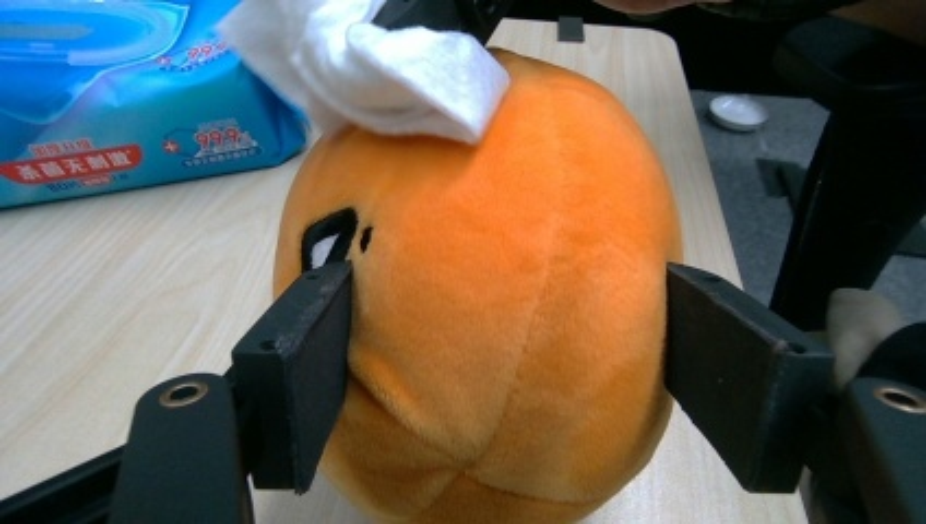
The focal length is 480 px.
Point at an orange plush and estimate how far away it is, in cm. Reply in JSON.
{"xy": [509, 241], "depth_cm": 7.6}
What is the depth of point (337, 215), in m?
0.09
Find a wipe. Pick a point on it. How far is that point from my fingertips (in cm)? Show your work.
Where the fingertips would meet: at (503, 294), depth: about 11.4 cm
Wipe: at (413, 81), depth: about 8.4 cm
Forward = object depth - fingertip depth = 8.4 - 11.4 = -3.0 cm
Right of the fingertips: about -1.8 cm
Down from the fingertips: about -3.9 cm
Straight-line distance = sqrt(forward^2 + right^2 + down^2) = sqrt((-3.0)^2 + (-1.8)^2 + (-3.9)^2) = 5.2 cm
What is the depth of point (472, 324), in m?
0.07
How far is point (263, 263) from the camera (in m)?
0.22
